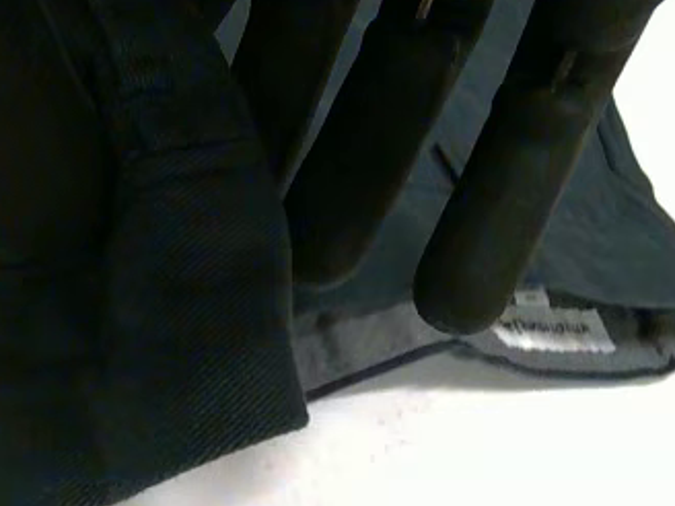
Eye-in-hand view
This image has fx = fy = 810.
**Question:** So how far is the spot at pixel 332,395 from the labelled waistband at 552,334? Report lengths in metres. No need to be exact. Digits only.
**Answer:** 0.10

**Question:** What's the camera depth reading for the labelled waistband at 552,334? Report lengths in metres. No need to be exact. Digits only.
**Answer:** 0.29

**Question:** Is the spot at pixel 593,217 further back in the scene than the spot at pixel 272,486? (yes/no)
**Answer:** yes

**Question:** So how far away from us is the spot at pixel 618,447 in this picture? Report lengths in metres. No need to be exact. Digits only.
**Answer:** 0.29

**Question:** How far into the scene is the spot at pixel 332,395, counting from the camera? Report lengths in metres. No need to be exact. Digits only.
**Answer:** 0.22

